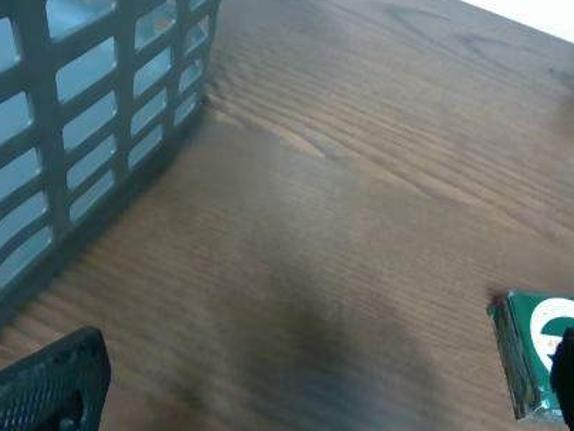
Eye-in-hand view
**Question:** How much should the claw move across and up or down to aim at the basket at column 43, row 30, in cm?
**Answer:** left 7.4 / up 5.7

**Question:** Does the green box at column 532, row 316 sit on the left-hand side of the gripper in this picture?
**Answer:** No.

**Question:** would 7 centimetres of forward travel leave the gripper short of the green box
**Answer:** Yes.

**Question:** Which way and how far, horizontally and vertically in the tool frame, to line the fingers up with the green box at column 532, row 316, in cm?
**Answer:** right 10.9 / down 9.7

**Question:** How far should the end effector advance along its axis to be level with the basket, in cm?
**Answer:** 5.4

